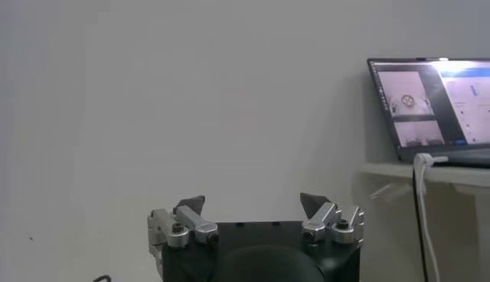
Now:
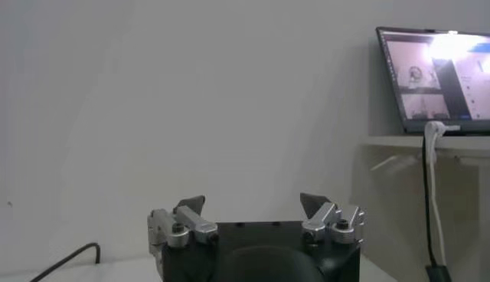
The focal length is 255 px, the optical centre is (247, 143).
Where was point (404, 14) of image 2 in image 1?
[394, 44]
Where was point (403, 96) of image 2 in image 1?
[396, 124]
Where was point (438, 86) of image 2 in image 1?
[431, 113]
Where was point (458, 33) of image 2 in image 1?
[449, 59]
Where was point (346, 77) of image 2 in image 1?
[341, 107]
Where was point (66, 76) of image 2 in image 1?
[80, 120]
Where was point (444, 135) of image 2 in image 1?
[433, 166]
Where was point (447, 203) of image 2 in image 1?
[452, 227]
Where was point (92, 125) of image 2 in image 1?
[102, 163]
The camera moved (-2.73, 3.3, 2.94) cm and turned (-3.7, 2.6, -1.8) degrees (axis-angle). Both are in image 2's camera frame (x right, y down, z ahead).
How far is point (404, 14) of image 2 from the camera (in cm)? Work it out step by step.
In image 1: (394, 44)
Lens distortion: small
Without the rotation = (394, 44) rotated by (3.7, -2.6, 1.8) degrees = (386, 32)
Parallax in x = 386 − 404 = -18 px
Pixels from centre = 386 − 247 = 139 px
Depth = (focal length × move right − pixels from centre × move ahead) ÷ parallax = (255 × (-2.73) − 139 × 2.94) ÷ (-18) = (-696.15 − 408.66) ÷ (-18) = -1104.81 ÷ (-18) = 61.4 cm
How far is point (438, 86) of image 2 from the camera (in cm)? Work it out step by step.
In image 1: (431, 113)
Lens distortion: small
Without the rotation = (431, 113) rotated by (3.7, -2.6, 1.8) degrees = (417, 103)
Parallax in x = 417 − 438 = -21 px
Pixels from centre = 417 − 247 = 170 px
Depth = (focal length × move right − pixels from centre × move ahead) ÷ parallax = (255 × (-2.73) − 170 × 2.94) ÷ (-21) = (-696.15 − 499.8) ÷ (-21) = -1195.95 ÷ (-21) = 57.0 cm
